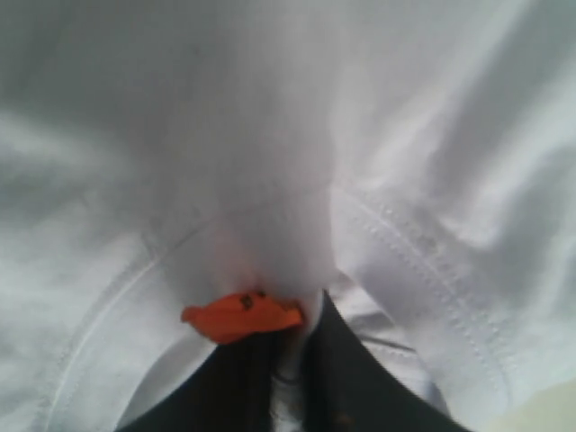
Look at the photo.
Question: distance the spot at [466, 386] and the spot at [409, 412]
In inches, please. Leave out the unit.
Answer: 3.0

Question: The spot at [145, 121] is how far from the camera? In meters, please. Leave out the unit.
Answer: 0.106

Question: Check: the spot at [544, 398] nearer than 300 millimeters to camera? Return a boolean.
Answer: true

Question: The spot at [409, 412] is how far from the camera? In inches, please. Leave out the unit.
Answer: 2.6

